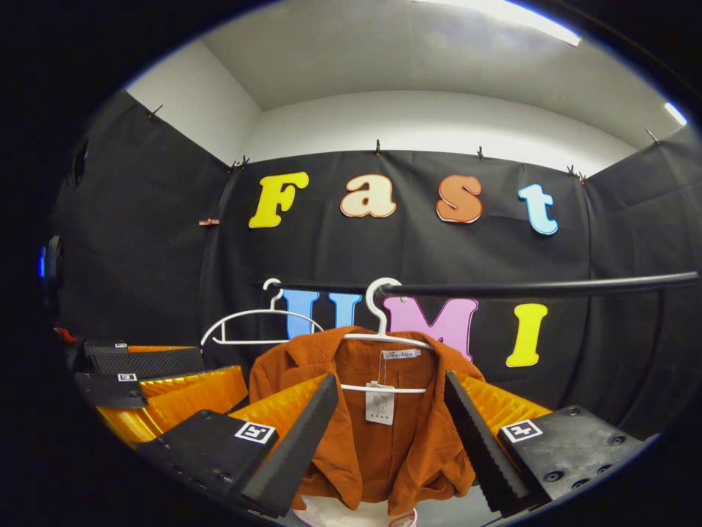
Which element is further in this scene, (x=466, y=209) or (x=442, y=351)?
(x=466, y=209)

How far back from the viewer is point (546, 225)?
72.3 cm

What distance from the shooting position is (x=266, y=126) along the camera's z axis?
5.689ft

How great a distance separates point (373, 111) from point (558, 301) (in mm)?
1923

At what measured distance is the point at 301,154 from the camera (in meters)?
1.063

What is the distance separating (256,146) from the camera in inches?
66.44

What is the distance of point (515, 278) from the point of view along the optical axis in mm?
726

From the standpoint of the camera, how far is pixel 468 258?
788 mm

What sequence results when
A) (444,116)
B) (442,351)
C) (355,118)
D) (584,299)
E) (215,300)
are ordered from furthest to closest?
(355,118), (444,116), (215,300), (584,299), (442,351)

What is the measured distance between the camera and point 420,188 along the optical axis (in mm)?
894

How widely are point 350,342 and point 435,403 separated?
16.4 cm

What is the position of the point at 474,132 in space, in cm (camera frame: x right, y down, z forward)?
(82.6, -108.8, 124.6)

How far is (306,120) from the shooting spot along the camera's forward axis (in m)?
1.650

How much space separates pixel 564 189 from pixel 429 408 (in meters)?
1.242

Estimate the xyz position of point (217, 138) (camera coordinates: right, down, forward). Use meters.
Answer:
(-1.136, -1.123, 1.388)

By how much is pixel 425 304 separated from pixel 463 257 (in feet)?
0.813

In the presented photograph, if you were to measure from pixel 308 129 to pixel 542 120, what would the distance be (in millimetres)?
2039

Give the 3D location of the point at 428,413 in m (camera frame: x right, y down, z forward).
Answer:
(0.104, 0.254, 0.265)

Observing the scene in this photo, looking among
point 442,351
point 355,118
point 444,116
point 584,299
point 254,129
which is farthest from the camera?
point 254,129

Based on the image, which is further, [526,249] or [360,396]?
[526,249]

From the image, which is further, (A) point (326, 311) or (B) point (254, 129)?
(B) point (254, 129)

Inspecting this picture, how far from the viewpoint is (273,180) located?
3.410ft

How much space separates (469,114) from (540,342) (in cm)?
183.1
